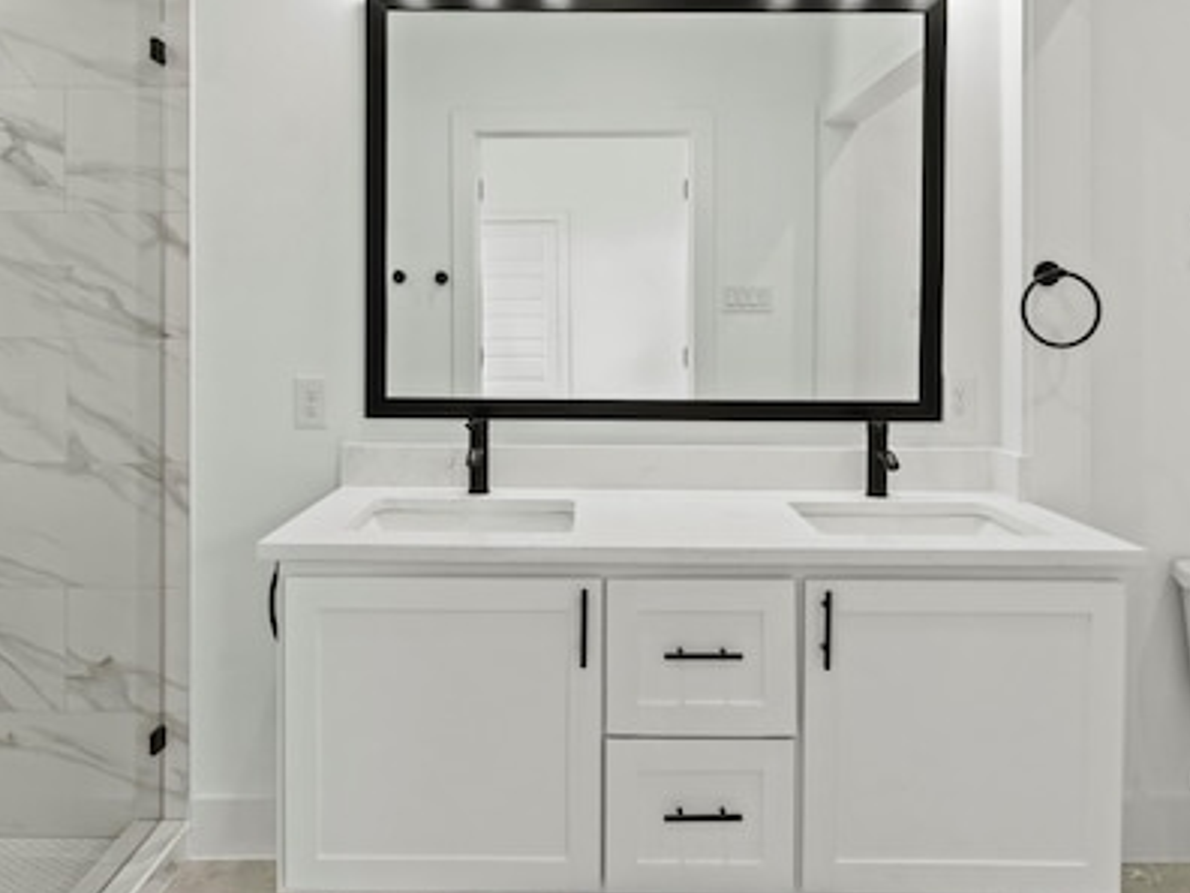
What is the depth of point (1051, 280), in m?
2.316
